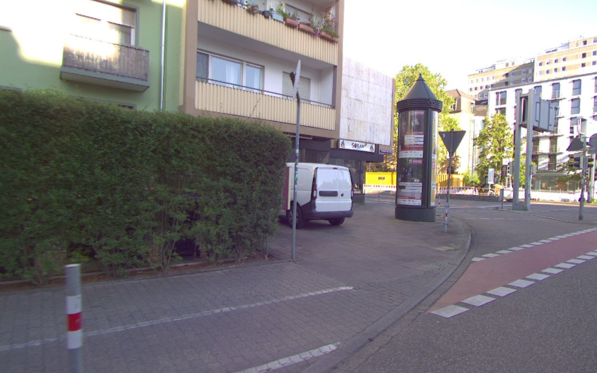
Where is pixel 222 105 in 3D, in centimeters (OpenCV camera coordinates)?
(-262, -270, 1316)

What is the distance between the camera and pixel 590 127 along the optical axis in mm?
29130

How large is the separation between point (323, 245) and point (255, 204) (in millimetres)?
2330

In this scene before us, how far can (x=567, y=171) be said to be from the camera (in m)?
57.0

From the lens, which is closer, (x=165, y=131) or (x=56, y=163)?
(x=56, y=163)

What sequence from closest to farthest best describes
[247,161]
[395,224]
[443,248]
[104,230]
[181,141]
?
[104,230]
[181,141]
[247,161]
[443,248]
[395,224]

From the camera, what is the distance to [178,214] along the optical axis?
19.4 feet

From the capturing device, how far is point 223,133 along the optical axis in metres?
6.07

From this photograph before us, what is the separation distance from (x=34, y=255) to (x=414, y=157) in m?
11.9

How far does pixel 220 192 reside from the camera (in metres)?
6.24

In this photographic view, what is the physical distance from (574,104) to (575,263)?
63.2m

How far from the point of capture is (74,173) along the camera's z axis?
16.7 ft

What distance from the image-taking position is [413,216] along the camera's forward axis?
1380cm

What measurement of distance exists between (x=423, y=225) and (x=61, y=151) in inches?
405

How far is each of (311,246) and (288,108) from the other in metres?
7.99

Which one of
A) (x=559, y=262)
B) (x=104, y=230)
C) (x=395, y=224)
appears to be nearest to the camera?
(x=104, y=230)

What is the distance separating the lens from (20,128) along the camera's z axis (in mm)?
4679

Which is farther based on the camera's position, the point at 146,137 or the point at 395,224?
the point at 395,224

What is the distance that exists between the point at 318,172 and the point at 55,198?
652cm

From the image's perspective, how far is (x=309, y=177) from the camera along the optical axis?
406 inches

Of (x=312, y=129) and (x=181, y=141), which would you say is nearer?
(x=181, y=141)

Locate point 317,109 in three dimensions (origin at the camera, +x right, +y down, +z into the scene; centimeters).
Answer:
(79, -309, 1581)

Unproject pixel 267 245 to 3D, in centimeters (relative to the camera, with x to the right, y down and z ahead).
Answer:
(-56, 105, 697)
